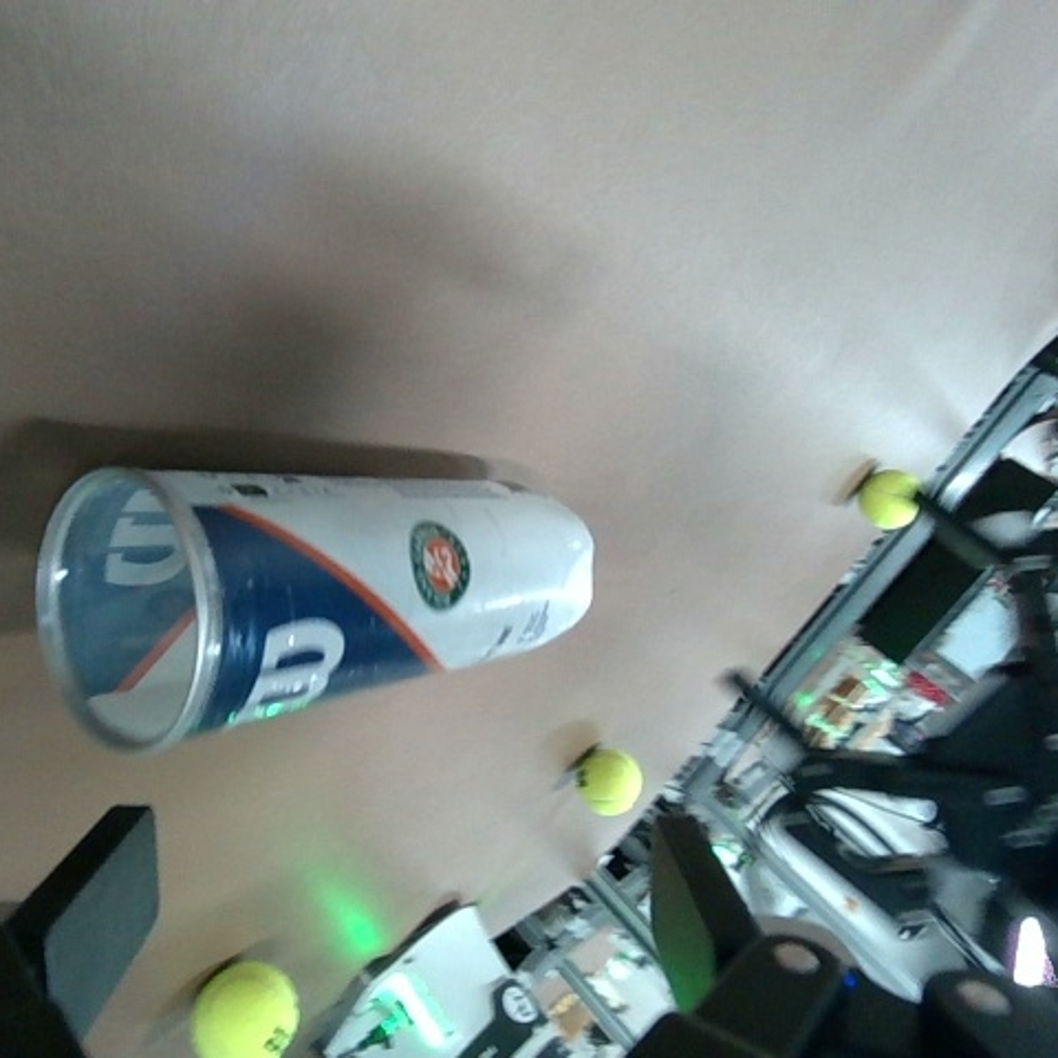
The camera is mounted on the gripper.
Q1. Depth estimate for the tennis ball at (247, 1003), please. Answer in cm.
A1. approx. 53.2 centimeters

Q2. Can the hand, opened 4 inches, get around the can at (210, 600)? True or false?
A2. true

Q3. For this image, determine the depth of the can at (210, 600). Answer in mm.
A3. approx. 205 millimeters

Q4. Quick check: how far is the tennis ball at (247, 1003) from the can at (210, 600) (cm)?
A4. approx. 43.5 centimeters

